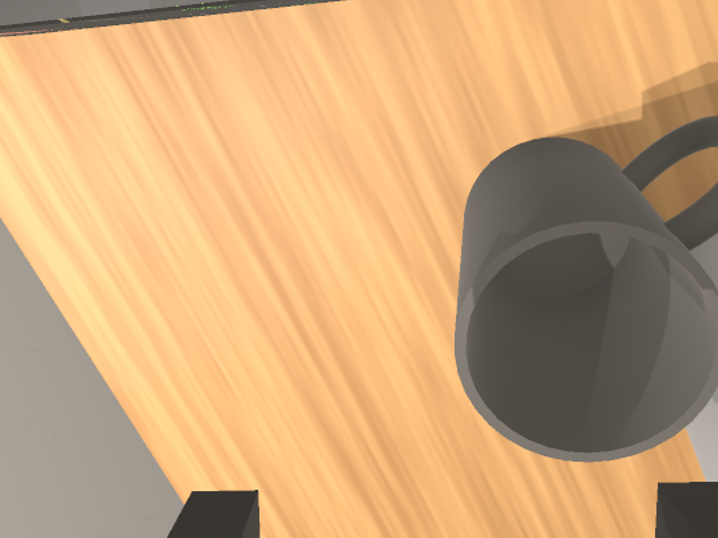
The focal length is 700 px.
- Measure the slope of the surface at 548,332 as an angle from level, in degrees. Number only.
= 90
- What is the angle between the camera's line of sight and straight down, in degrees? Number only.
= 23
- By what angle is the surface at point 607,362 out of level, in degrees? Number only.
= 90
